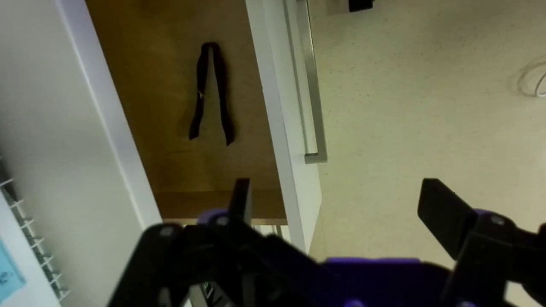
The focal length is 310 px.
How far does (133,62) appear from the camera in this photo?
522 mm

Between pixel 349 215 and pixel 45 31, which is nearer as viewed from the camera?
pixel 45 31

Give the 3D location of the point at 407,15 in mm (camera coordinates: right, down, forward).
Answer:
(404, -427, 957)

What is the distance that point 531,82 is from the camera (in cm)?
93.9

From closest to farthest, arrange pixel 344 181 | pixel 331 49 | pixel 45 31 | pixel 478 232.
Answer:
1. pixel 478 232
2. pixel 45 31
3. pixel 331 49
4. pixel 344 181

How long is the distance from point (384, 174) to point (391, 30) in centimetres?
51.4

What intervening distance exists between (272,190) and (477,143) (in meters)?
0.868

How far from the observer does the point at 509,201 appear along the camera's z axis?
3.646 feet

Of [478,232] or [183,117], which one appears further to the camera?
[183,117]

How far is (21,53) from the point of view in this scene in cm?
37.8

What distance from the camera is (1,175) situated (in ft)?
1.528

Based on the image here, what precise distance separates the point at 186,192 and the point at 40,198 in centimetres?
22.3

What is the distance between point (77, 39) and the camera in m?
0.357

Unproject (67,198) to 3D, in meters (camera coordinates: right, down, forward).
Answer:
(-0.306, 0.064, 0.462)

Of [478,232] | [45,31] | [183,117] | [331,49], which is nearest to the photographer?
[478,232]

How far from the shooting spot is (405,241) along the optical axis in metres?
1.299

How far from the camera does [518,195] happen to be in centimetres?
109.3

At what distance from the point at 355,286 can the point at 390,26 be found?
105.9 cm

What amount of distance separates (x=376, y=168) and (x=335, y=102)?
300 millimetres

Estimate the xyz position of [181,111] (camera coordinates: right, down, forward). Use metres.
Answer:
(-0.160, -0.074, 0.536)

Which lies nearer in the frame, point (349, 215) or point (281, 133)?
point (281, 133)

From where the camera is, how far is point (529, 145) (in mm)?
1012

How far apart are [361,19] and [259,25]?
2.569 ft
